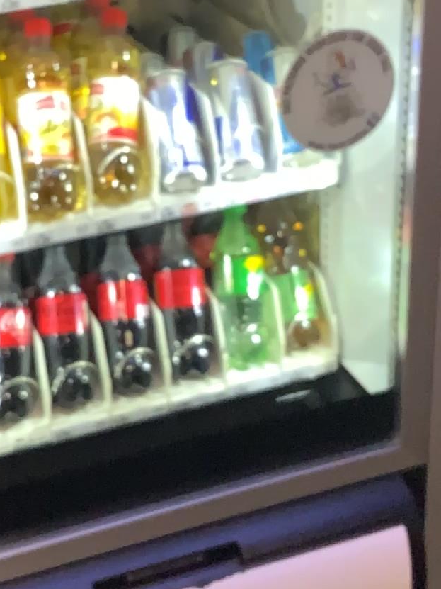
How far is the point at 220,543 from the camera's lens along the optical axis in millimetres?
1319

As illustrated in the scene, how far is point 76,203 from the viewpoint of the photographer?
4.18 ft

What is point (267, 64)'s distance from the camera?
4.65 feet

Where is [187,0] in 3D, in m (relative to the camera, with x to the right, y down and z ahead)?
(-0.05, -0.43, 1.68)

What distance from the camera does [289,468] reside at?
1333 mm

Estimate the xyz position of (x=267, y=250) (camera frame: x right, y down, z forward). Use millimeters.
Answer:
(63, -59, 1542)

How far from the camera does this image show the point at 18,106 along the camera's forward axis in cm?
127

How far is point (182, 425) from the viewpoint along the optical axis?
4.69 ft

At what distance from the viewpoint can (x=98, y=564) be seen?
50.3 inches

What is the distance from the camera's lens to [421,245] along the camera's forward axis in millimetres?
1270

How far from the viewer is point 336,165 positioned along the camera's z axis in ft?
4.53

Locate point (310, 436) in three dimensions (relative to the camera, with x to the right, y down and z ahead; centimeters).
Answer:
(11, 18, 147)
